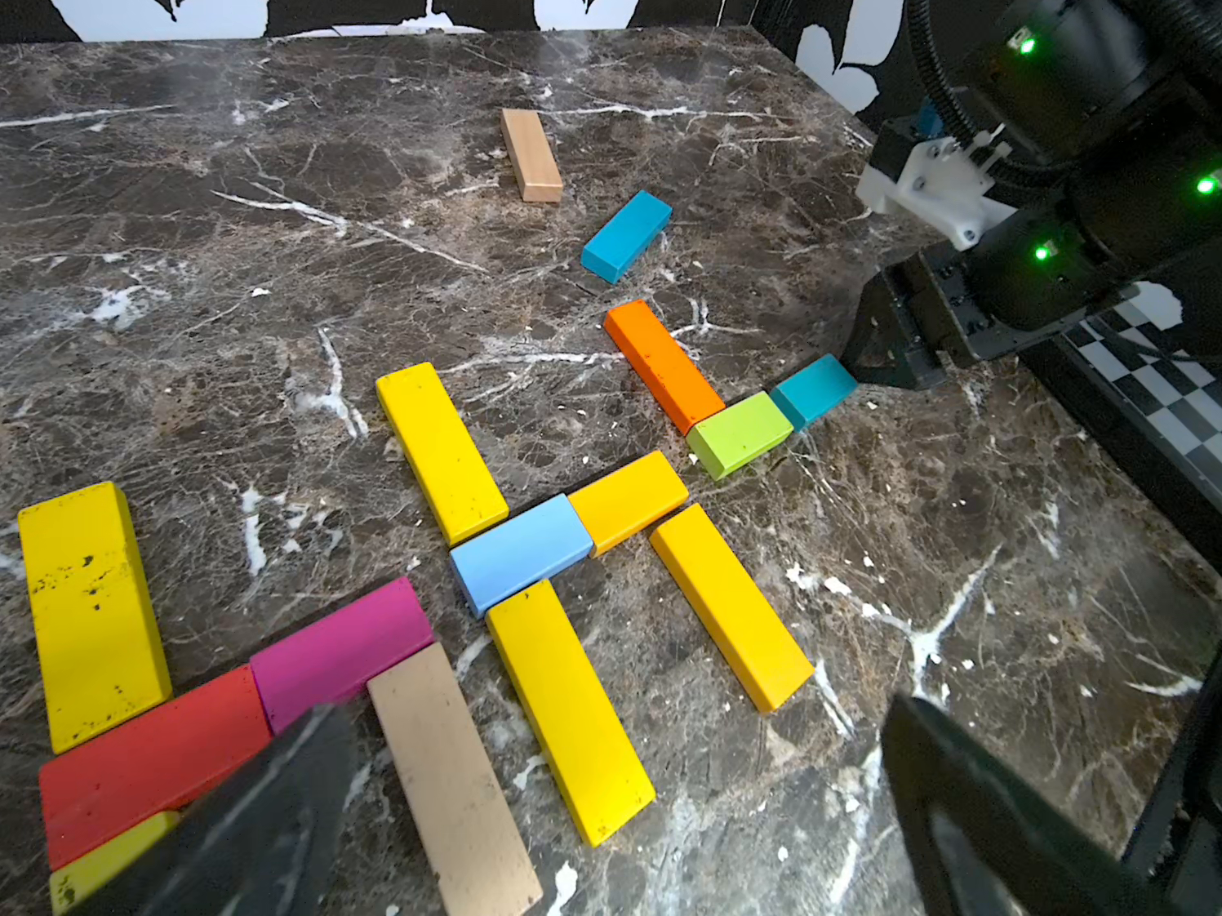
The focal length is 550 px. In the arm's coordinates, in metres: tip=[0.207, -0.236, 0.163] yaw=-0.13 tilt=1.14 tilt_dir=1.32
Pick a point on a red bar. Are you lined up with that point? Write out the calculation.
Red bar: at (154, 759)
Spot straight below the gripper: (512, 799)
Error right in the image ≈ -0.120 m
Error up in the image ≈ 0.008 m
Image right, in the arm's axes = (cos(yaw), sin(yaw)) = (cos(-0.13), sin(-0.13)) = (0.992, -0.130)
Image up, in the arm's axes = (-sin(yaw), cos(yaw)) = (0.130, 0.992)
Move = error right * image right + error up * image up = -0.120 * (0.992, -0.130) + 0.008 * (0.130, 0.992) = (-0.118, 0.024) m
New position = tip + move = (0.207, -0.236) + (-0.118, 0.024) = (0.089, -0.212) m
Length of the move = sqrt((-0.118)^2 + 0.024^2) = 0.120 m
Lined up (within 0.02 m)? 0.120 >= 0.02, so no
